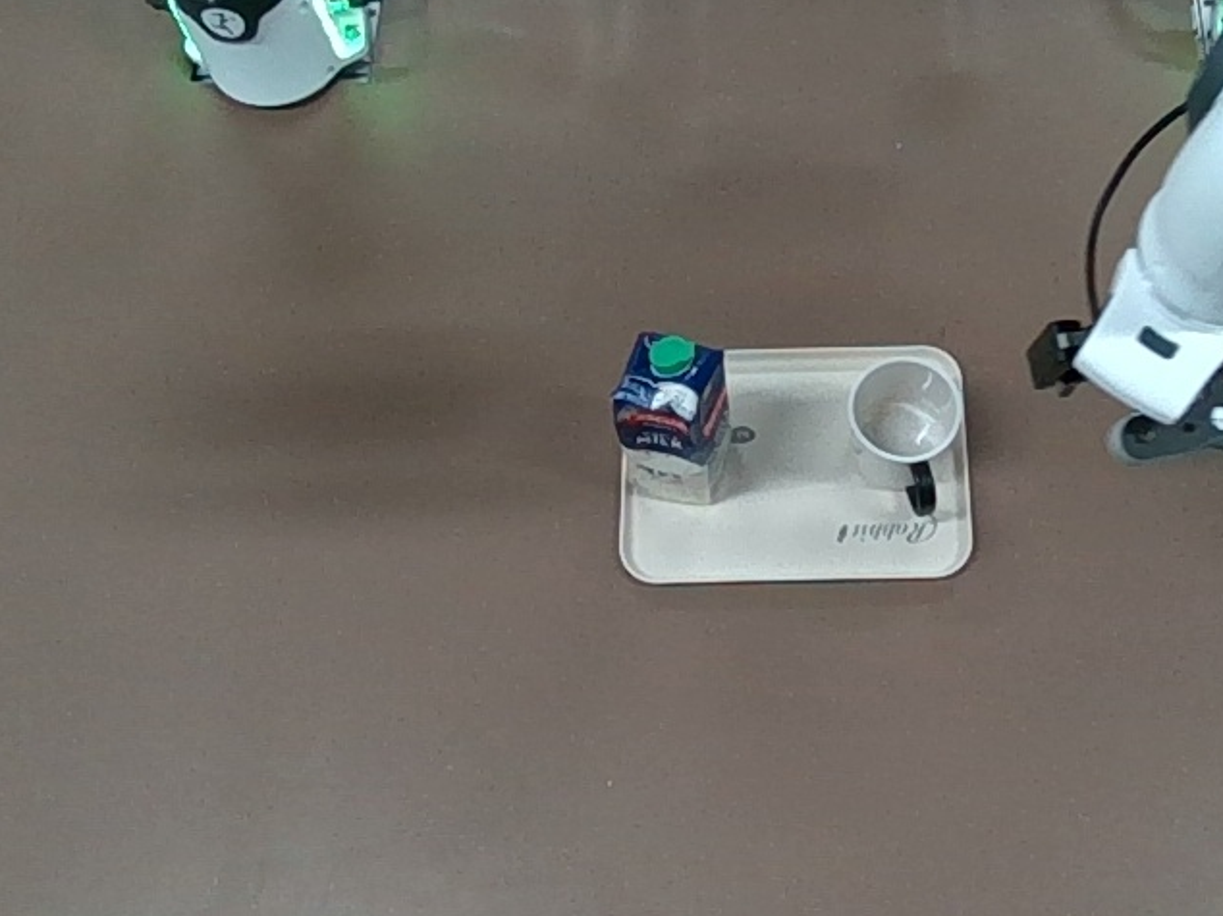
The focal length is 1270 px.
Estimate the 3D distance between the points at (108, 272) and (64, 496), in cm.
23.2
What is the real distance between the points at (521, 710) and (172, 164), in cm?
67.0
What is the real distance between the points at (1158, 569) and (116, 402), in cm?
95.6
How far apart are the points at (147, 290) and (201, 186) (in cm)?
12.2
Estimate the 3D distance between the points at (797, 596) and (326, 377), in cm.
48.8
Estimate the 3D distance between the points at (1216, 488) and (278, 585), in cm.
82.7
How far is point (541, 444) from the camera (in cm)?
114.9
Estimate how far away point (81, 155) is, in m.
1.268
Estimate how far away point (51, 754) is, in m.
1.063
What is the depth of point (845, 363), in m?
1.163
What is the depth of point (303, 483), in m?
1.143
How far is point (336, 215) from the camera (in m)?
1.240
